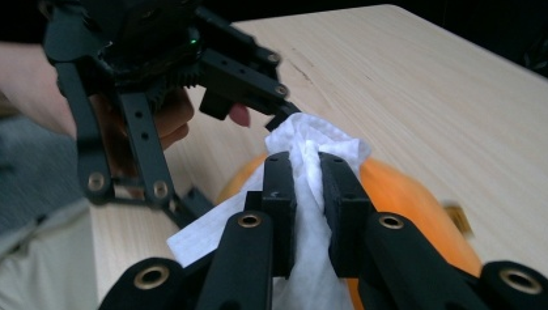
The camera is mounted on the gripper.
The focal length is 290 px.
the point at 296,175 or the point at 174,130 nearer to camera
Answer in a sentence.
Checking the point at 296,175 against the point at 174,130, the one with less depth is the point at 296,175.
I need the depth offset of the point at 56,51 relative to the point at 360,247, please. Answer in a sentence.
The extra depth of the point at 56,51 over the point at 360,247 is 4.6 cm.
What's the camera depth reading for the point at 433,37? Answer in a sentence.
In this image, the depth of the point at 433,37 is roughly 50.3 cm.
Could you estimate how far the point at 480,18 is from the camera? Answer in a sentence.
The point at 480,18 sits 133.6 cm from the camera.
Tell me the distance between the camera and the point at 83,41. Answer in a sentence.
From where the picture was taken, the point at 83,41 is about 12.5 cm away.
